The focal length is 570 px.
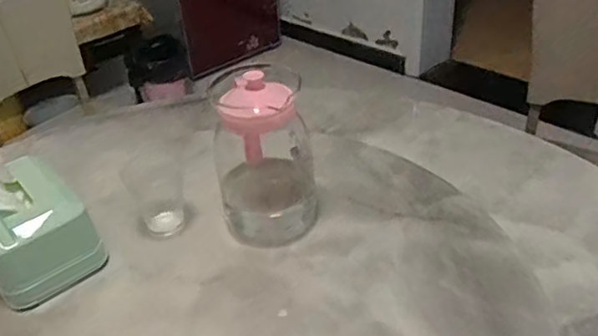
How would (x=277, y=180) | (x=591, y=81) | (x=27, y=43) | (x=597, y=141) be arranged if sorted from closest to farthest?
1. (x=277, y=180)
2. (x=591, y=81)
3. (x=27, y=43)
4. (x=597, y=141)

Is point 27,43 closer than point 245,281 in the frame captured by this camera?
No

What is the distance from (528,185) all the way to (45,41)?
4.635 feet

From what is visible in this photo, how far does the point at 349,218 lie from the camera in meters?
0.737

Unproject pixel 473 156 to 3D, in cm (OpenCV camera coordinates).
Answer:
(27.0, -1.7, 87.7)

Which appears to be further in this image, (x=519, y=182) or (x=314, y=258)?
(x=519, y=182)

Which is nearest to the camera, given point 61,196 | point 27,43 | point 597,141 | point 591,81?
point 61,196

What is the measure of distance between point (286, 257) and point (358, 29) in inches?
86.26

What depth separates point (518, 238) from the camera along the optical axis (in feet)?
2.369

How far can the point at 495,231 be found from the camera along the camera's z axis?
70.7cm

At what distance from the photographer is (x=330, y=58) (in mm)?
2940

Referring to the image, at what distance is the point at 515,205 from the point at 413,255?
211 mm

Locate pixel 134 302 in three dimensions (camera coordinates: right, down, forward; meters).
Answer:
(-0.187, 0.153, 0.644)

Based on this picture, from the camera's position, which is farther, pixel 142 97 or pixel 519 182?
pixel 142 97

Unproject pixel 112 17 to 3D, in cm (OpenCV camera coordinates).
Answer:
(-75.6, -60.7, 230.3)

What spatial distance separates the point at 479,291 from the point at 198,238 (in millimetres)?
347

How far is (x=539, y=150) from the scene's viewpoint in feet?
2.916

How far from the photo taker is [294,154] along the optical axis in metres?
0.756

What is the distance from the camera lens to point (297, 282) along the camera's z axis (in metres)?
0.658

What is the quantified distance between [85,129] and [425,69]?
1829mm

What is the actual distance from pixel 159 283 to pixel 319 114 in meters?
0.481

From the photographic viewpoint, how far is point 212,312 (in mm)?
626

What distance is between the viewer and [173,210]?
30.06 inches
